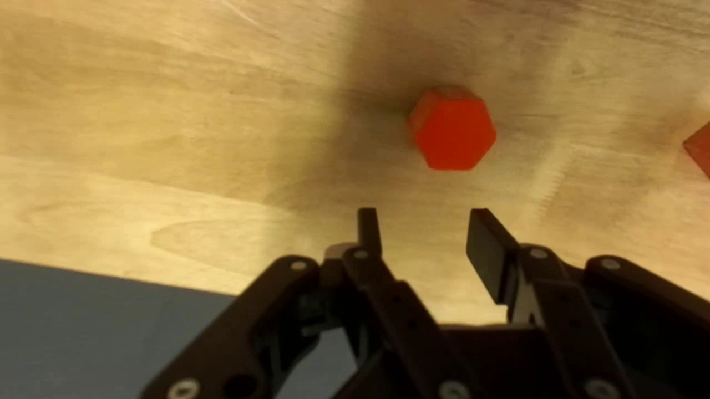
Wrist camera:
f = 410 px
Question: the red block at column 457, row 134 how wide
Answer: Approx. 1.4 inches

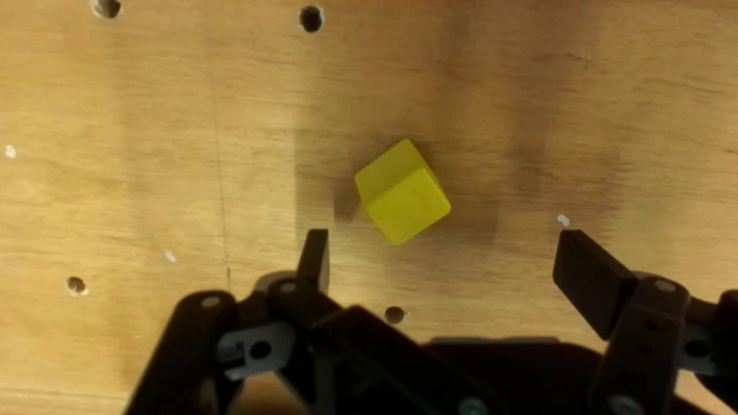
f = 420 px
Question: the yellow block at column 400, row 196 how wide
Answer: Approx. 1.1 inches

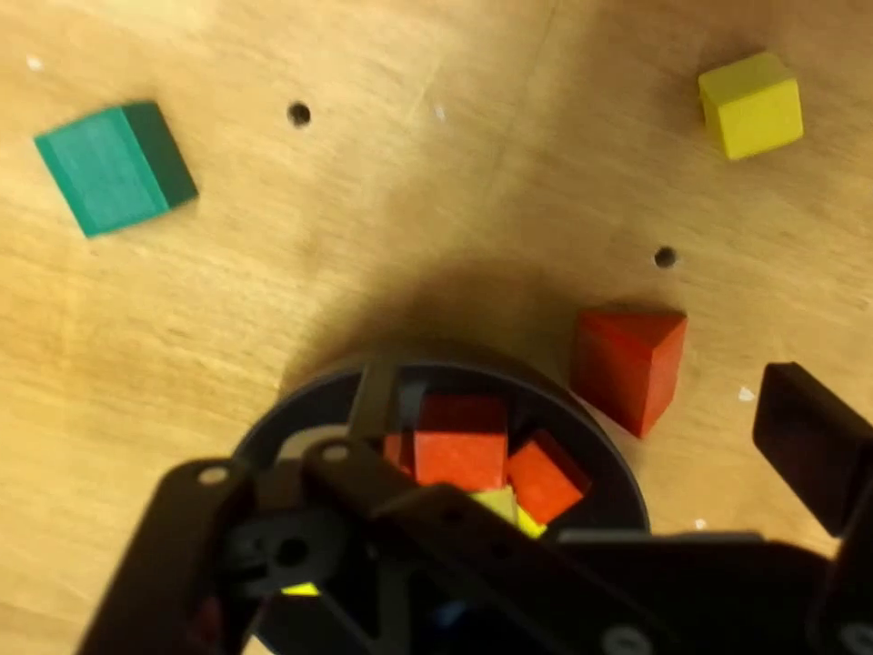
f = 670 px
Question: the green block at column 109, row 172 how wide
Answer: Approx. 1.8 inches

